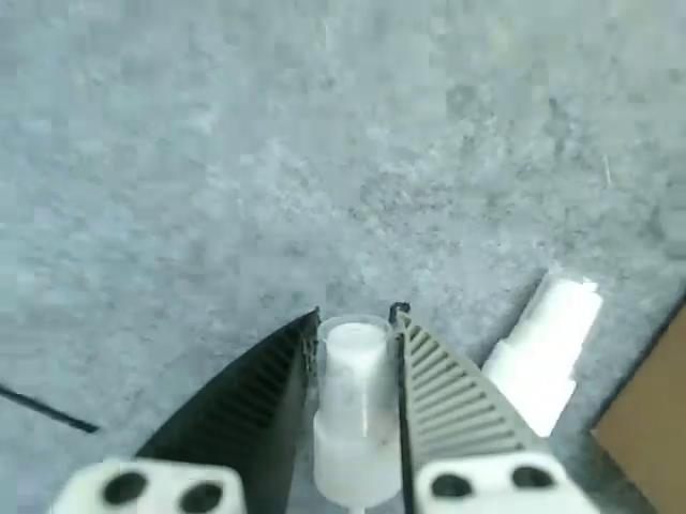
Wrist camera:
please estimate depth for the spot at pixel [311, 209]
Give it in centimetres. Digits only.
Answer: 13.0
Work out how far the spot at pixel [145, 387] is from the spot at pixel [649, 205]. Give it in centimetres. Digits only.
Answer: 15.2
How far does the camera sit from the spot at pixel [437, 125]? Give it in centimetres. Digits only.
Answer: 12.3
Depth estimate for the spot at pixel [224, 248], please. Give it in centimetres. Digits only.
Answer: 13.3
